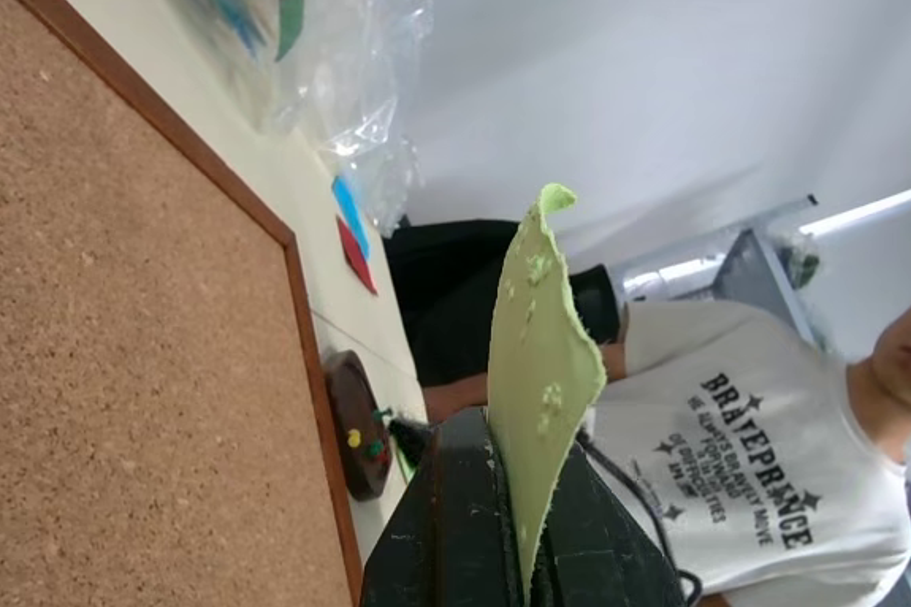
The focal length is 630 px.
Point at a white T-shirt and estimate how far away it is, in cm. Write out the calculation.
Pixel: (728, 417)
Opposite edges: (664, 518), (847, 395)
Apparent size = √((847 - 664)² + (518 - 395)²) = 220 px
Actual size ≈ 30.6 cm
Depth = focal length · actual size / apparent size = 630 · 30.6 / 220 = 87.6 cm
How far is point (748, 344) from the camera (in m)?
0.897
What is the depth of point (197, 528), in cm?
20.3
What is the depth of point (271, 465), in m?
0.270
